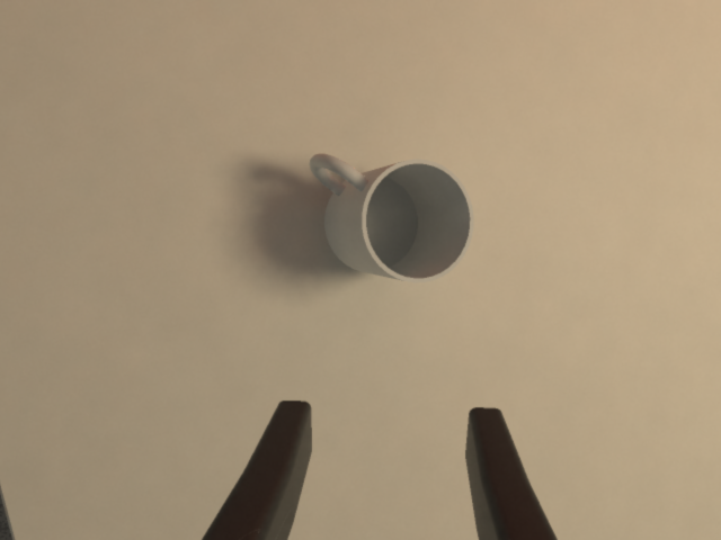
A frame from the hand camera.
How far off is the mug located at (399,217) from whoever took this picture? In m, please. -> Along the camera's viewing axis, the mug located at (399,217) is 0.472m out.
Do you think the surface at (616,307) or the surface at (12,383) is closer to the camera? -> Of the surface at (616,307) and the surface at (12,383), the shallower in depth is the surface at (12,383).
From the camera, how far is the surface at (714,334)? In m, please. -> The depth of the surface at (714,334) is 0.613m.
